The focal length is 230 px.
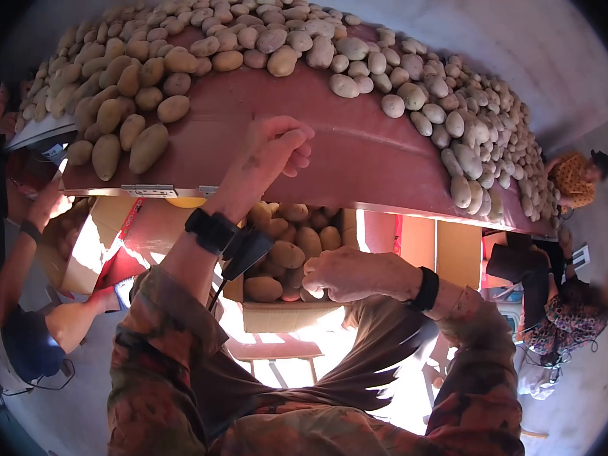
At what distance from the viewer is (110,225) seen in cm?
46.2

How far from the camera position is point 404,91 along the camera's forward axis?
460 mm

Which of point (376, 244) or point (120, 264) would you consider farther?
point (376, 244)

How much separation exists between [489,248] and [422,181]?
2.372 feet

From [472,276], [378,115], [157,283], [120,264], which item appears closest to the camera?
[157,283]

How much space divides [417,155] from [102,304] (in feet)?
3.107

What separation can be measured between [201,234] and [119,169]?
10.05 inches

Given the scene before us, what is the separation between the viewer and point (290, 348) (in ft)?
2.234

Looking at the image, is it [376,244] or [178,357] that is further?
[376,244]

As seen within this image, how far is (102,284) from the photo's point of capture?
0.511 m

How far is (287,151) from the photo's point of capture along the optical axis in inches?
9.23

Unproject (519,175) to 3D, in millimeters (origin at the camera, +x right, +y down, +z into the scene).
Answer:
(837, -213, 595)

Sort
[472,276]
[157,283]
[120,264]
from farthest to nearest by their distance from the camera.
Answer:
[472,276] → [120,264] → [157,283]

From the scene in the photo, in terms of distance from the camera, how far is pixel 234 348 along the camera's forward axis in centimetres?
64.2

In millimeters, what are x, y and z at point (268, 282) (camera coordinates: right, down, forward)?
(-76, 116, 485)

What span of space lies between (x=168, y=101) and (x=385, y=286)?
1.462 feet

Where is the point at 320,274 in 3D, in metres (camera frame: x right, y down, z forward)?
(0.022, 0.061, 0.304)

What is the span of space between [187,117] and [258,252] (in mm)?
316

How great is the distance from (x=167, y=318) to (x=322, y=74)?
55.5cm

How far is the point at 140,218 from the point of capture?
64.7 cm

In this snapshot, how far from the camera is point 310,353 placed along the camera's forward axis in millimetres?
687

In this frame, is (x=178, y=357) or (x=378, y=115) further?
(x=378, y=115)

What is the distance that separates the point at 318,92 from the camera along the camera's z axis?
450mm
